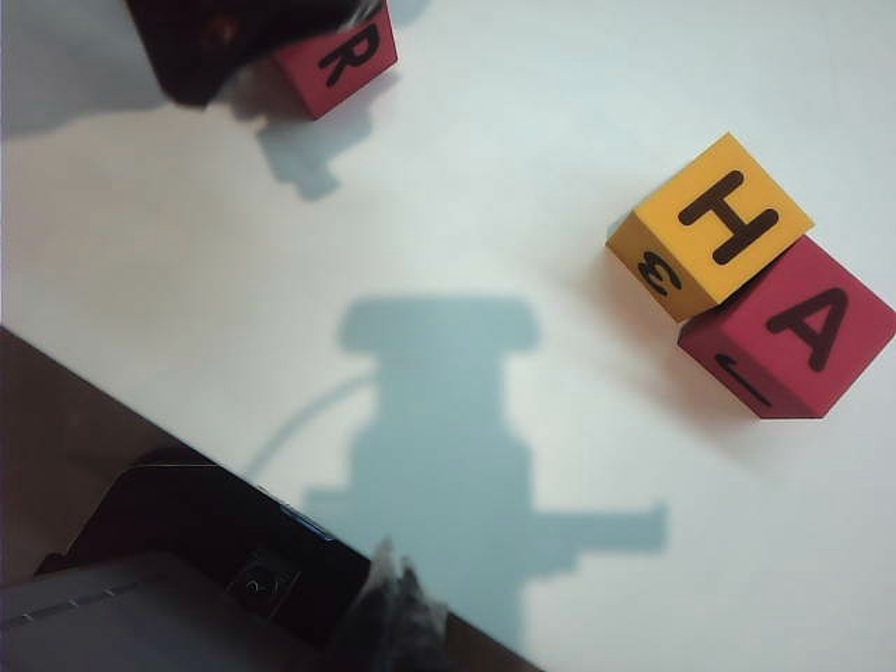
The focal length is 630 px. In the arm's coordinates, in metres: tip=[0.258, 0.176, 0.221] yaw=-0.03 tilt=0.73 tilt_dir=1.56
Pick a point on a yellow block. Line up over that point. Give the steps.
Yellow block: pixel (714, 226)
Going straight down, the gripper lands at: (443, 495)
Offset right in the image: about 0.104 m
Offset up in the image: about 0.108 m
Image right, in the arm's axes = (cos(yaw), sin(yaw)) = (cos(-0.03), sin(-0.03)) = (1.000, -0.030)
Image up, in the arm's axes = (-sin(yaw), cos(yaw)) = (0.030, 1.000)
Move = offset right * image right + offset up * image up = 0.104 * (1.000, -0.030) + 0.108 * (0.030, 1.000) = (0.107, 0.105) m
Goal = tip + move = (0.258, 0.176) + (0.107, 0.105) = (0.365, 0.281) m
Length of the move = sqrt(0.107^2 + 0.105^2) = 0.150 m
Lined up before moving (within 0.02 m)? 0.150 >= 0.02, so no
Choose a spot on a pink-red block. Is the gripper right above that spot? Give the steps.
Pink-red block: pixel (791, 329)
Going straight down, the gripper lands at: (443, 495)
Offset right in the image: about 0.131 m
Offset up in the image: about 0.068 m
Image right, in the arm's axes = (cos(yaw), sin(yaw)) = (cos(-0.03), sin(-0.03)) = (1.000, -0.030)
Image up, in the arm's axes = (-sin(yaw), cos(yaw)) = (0.030, 1.000)
Move = offset right * image right + offset up * image up = 0.131 * (1.000, -0.030) + 0.068 * (0.030, 1.000) = (0.133, 0.064) m
Goal = tip + move = (0.258, 0.176) + (0.133, 0.064) = (0.391, 0.240) m
Length of the move = sqrt(0.133^2 + 0.064^2) = 0.148 m
Lined up (within 0.02 m)? 0.148 >= 0.02, so no
